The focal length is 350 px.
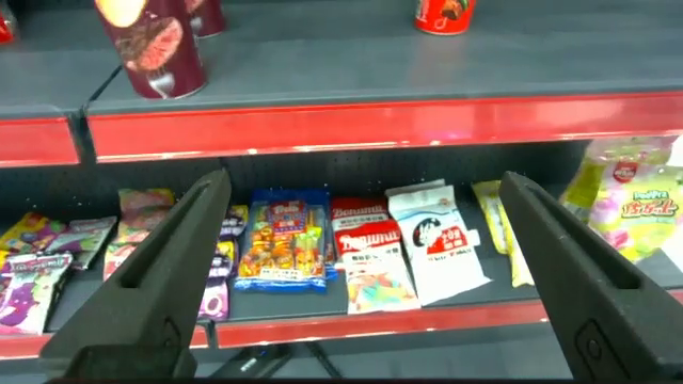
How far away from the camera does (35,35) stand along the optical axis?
0.435 meters

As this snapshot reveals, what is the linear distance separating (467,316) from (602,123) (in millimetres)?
421

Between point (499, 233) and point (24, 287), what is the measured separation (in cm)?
91.5

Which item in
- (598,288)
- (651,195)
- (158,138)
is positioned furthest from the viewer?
(651,195)

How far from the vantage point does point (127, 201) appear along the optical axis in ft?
2.517

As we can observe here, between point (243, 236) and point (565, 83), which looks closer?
point (565, 83)

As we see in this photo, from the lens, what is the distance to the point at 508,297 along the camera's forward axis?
62.9 centimetres

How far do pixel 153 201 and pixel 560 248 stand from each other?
831mm

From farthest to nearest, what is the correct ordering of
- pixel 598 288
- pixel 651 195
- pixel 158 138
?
pixel 651 195 > pixel 158 138 > pixel 598 288

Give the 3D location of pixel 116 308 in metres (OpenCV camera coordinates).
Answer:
(-0.046, 0.022, 0.071)

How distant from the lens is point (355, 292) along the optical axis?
0.622 m

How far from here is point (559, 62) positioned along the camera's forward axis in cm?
35.0

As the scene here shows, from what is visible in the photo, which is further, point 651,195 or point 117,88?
point 651,195

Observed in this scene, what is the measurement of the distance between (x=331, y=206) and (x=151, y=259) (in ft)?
2.249

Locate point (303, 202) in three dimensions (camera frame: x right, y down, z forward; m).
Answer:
(-0.079, 0.006, 0.736)

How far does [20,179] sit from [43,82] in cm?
55.5

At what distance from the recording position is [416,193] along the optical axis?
706mm

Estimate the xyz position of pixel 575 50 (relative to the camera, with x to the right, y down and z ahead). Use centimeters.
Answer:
(25.2, -16.0, 36.9)

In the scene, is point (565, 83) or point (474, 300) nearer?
point (565, 83)

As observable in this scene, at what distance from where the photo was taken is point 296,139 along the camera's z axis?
30.9 cm

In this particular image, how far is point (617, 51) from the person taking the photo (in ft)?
1.206

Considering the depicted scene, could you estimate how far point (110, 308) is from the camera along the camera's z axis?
0.071 m

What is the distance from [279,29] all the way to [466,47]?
0.753 ft
